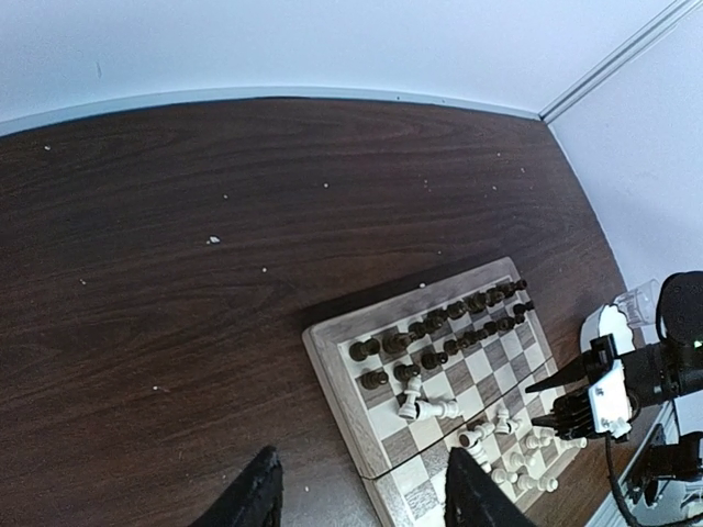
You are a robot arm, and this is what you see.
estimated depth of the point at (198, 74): 14.0in
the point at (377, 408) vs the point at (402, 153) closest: The point at (377, 408)
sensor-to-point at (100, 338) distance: 9.8in
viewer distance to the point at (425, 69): 19.7in
